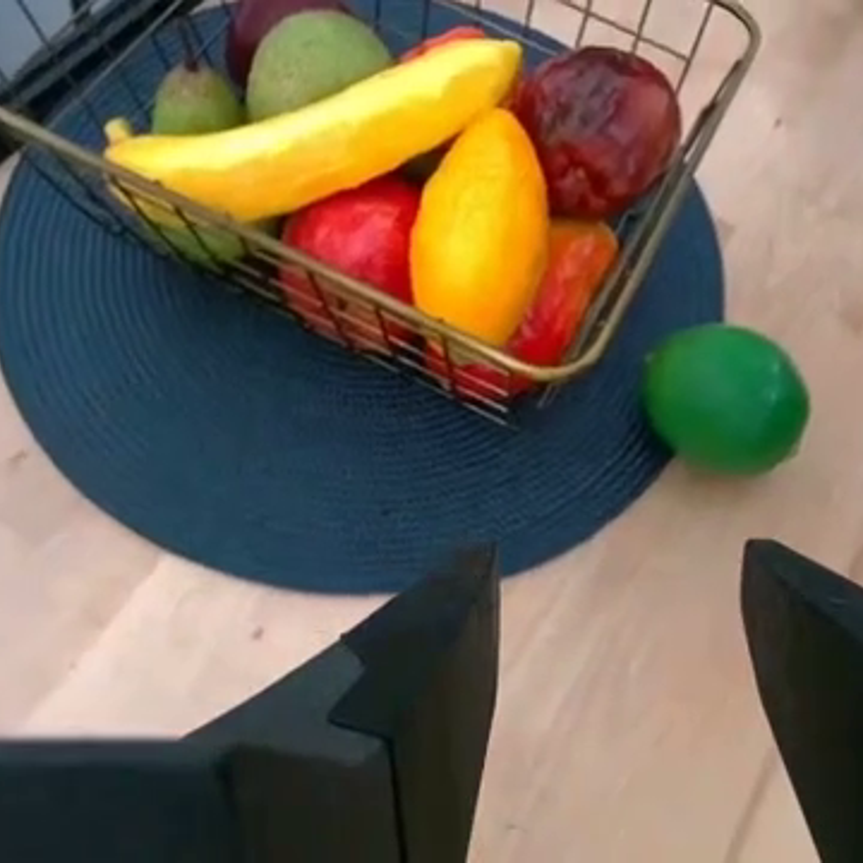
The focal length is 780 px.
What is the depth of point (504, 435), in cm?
38.8
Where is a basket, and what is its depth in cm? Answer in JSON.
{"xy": [22, 58], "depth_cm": 42.5}
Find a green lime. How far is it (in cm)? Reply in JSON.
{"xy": [725, 394], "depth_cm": 34.9}
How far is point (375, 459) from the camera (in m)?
0.374
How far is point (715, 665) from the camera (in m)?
0.363
